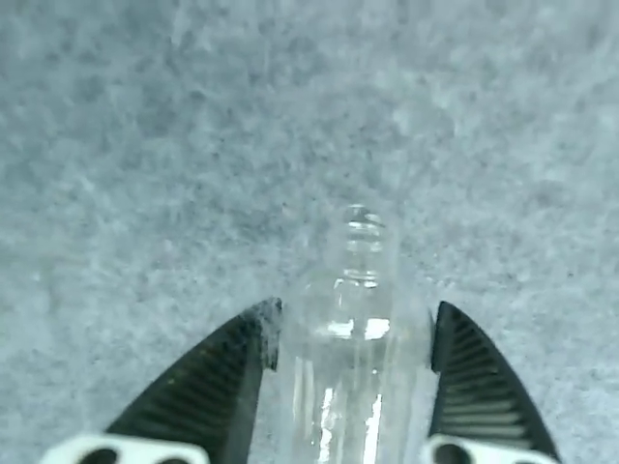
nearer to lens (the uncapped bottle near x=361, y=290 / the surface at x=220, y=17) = the surface at x=220, y=17
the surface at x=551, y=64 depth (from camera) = 4.2 in
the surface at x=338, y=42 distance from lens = 4.2 in
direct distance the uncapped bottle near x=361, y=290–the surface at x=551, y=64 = 3.0 in
